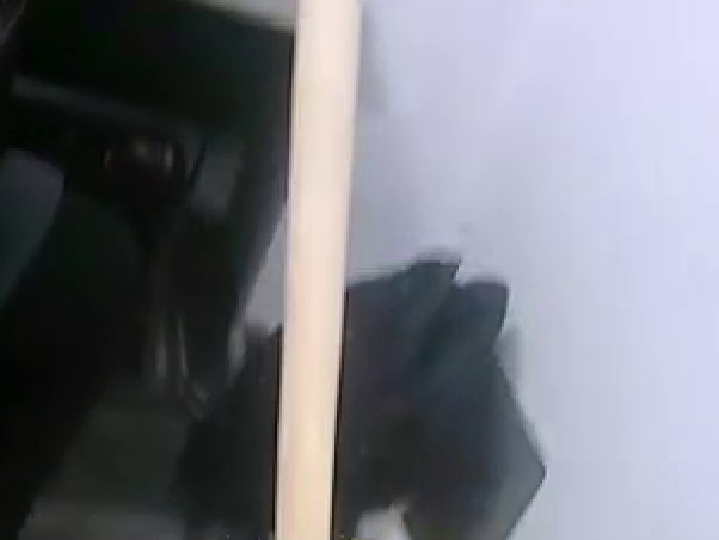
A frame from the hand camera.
Pixel (581, 123) lies at roughly 122.0 cm from the camera.
The camera is separated from pixel (708, 369) by 96.6 cm.
Looking at pixel (574, 180) and pixel (696, 311), the one further back is pixel (574, 180).
